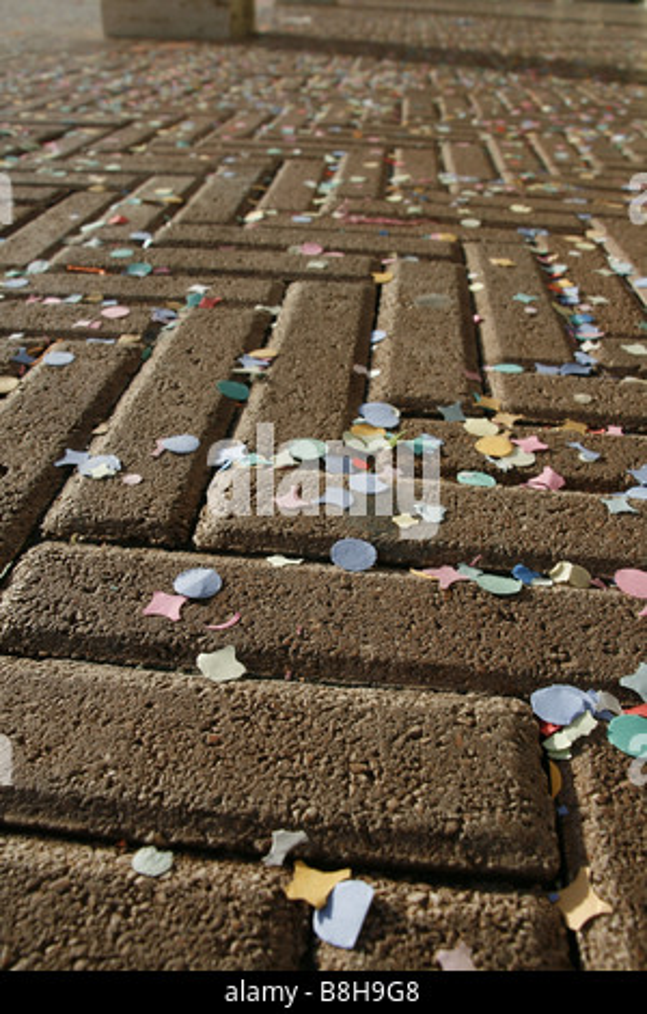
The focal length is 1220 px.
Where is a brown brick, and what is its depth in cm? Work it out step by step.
Location: (447, 928)
Edges: (318, 941), (563, 928)
Apparent span = √((563 - 318)² + (941 - 928)²) = 245 px
Physical span ≈ 7.1 cm
Distance = focal length · physical span / apparent span = 1220 · 7.1 / 245 = 35.4 cm
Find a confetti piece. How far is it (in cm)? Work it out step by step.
Location: (343, 913)
Edges: (326, 941), (363, 881)
Apparent span = √((363 - 326)² + (941 - 881)²) = 70 px
Physical span ≈ 2.1 cm
Distance = focal length · physical span / apparent span = 1220 · 2.1 / 70 = 36.6 cm
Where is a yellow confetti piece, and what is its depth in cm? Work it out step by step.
Location: (313, 885)
Edges: (285, 889), (350, 877)
Apparent span = √((350 - 285)² + (889 - 877)²) = 66 px
Physical span ≈ 2.0 cm
Distance = focal length · physical span / apparent span = 1220 · 2.0 / 66 = 37.0 cm
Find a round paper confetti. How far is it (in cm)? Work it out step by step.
Location: (559, 704)
Edges: (531, 704), (589, 702)
Apparent span = √((589 - 531)² + (704 - 702)²) = 58 px
Physical span ≈ 2.0 cm
Distance = focal length · physical span / apparent span = 1220 · 2.0 / 58 = 42.1 cm
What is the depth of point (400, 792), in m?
0.386
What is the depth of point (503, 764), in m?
0.394
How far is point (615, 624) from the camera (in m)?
0.451
